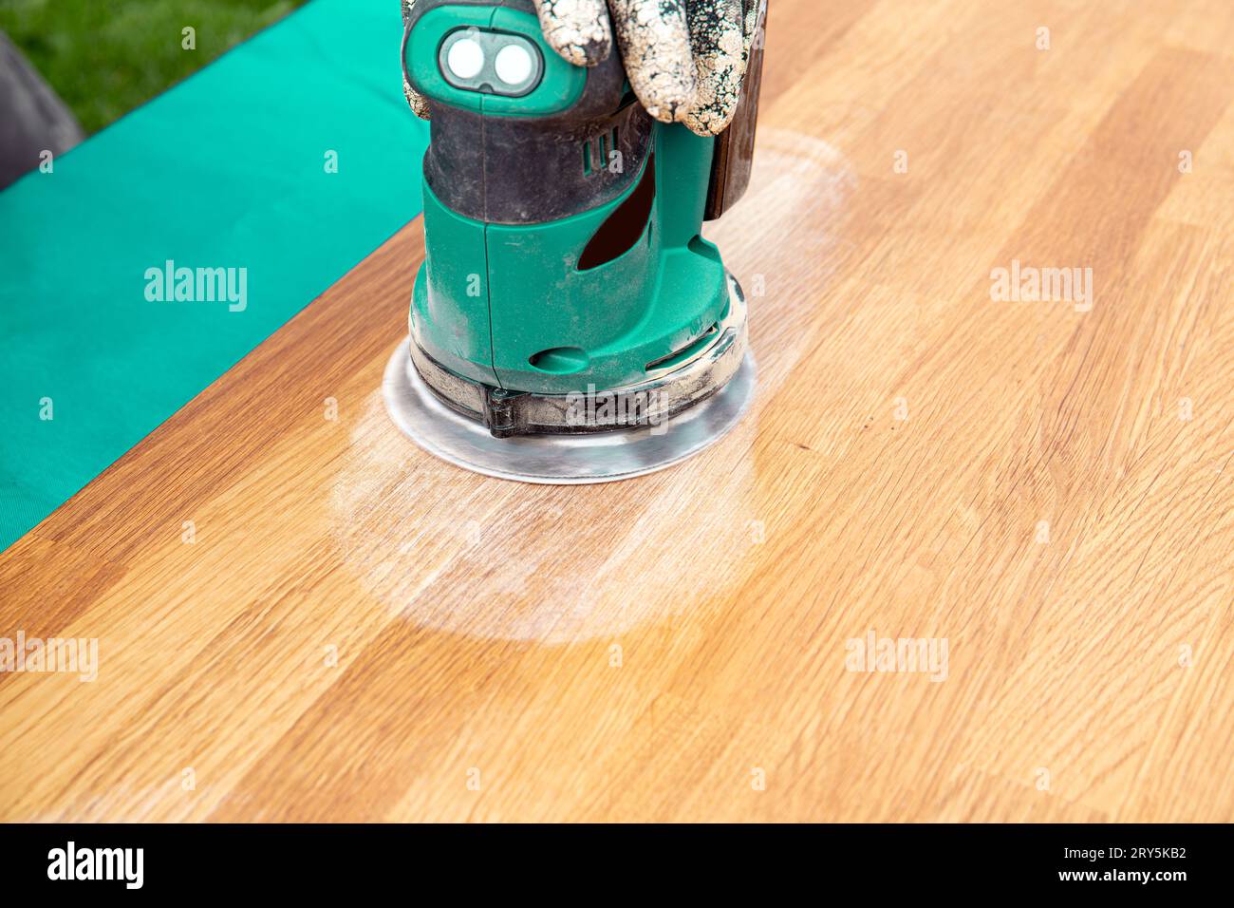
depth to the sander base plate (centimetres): 66.7
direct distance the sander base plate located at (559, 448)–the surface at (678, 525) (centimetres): 5.1
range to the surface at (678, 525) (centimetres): 64.6
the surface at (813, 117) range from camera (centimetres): 85.2
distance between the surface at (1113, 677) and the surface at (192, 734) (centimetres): 27.9
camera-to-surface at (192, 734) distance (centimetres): 58.2
